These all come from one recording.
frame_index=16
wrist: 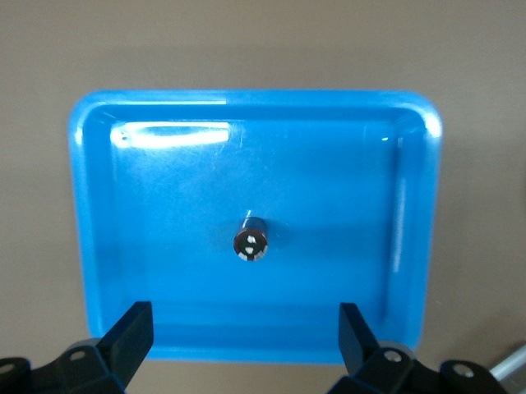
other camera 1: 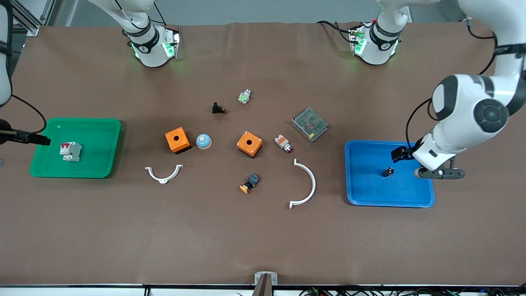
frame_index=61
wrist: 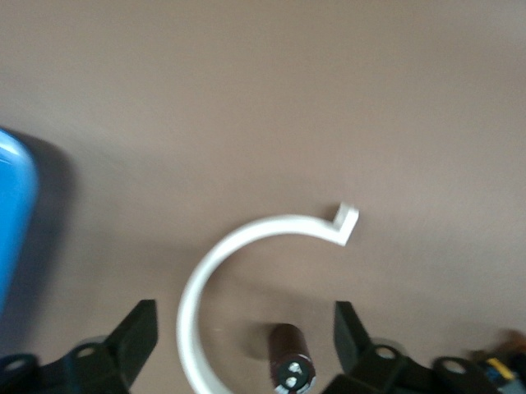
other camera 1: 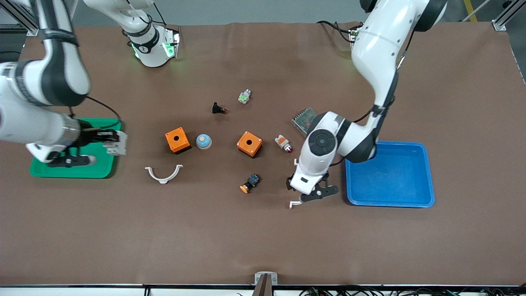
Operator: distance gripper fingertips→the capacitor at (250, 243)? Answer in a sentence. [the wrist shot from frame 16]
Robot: The gap between the jaw tips and the capacitor at (250, 243) is about 4.8 inches.
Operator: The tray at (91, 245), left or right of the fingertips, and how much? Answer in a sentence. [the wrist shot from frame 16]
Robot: Seen from the wrist camera, the tray at (91, 245) is offset from the fingertips by 6.2 inches to the left.
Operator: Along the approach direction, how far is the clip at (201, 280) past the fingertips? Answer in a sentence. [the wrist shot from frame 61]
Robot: Measured along the approach axis, the fingertips are short of the clip at (201, 280) by 2.3 inches.
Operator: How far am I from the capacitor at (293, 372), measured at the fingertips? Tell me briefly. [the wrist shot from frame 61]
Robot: Distance from the fingertips to the capacitor at (293, 372): 2.5 inches.
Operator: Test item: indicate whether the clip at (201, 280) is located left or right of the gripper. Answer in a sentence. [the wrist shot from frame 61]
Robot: To center on the clip at (201, 280), the arm must translate left.
